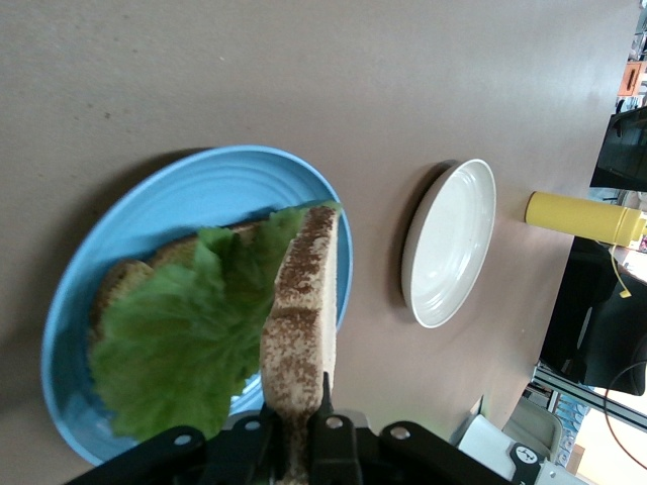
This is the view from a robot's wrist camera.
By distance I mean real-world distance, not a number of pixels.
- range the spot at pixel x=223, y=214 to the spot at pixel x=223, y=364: 9 cm.
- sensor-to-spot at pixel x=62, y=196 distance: 17 cm.
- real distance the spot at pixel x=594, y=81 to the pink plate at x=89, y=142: No pink plate in this image.
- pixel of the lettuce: x=177, y=340
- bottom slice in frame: Yes.
